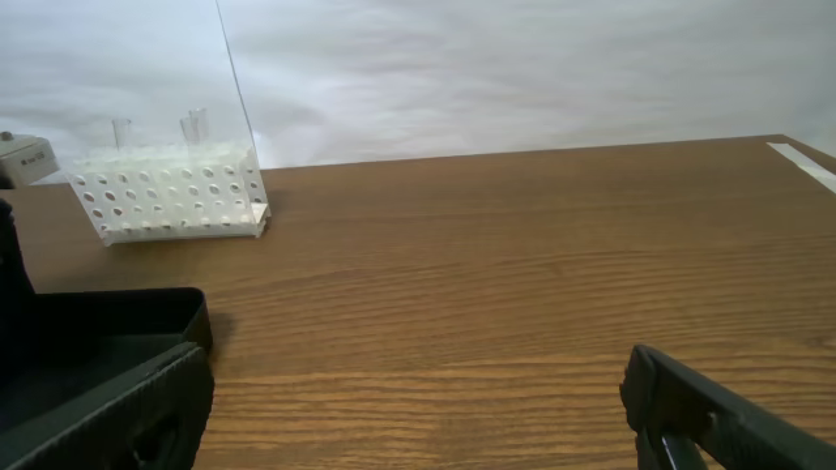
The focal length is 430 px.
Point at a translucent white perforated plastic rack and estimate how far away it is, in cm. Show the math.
Position in the image: (170, 191)
Endpoints: (79, 198), (263, 188)
Size in the image = √((263 - 79)² + (198 - 188)²) = 184 px
True size ≈ 18.7 cm
Distance = focal length × true size / size in the image = 430 × 18.7 / 184 = 43.7 cm
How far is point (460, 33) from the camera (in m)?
0.545
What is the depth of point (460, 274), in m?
0.402
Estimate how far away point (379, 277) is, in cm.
40.5
